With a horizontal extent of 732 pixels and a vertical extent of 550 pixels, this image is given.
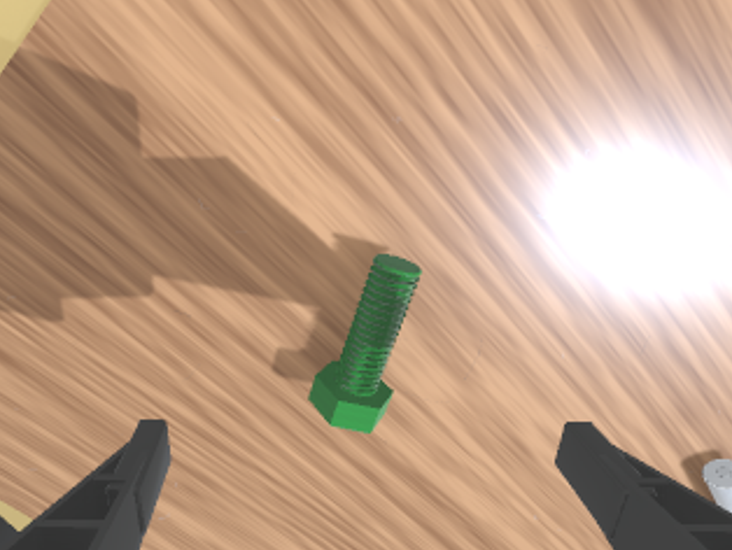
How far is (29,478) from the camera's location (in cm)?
17.9

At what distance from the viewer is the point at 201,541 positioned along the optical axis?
205 millimetres

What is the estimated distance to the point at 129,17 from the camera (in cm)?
12.8

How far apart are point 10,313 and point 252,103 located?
0.368 ft

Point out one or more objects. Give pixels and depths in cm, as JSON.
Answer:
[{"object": "bolt", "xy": [367, 350], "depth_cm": 15.6}]

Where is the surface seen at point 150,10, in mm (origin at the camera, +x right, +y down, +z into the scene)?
(-59, -72, 129)

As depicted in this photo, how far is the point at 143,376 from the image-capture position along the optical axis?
6.66 inches

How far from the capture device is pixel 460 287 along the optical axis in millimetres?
175

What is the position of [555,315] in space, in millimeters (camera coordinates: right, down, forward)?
(66, 15, 184)

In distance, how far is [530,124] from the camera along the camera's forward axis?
0.157 meters

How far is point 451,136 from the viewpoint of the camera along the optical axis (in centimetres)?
15.5

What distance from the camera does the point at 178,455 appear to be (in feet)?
0.607
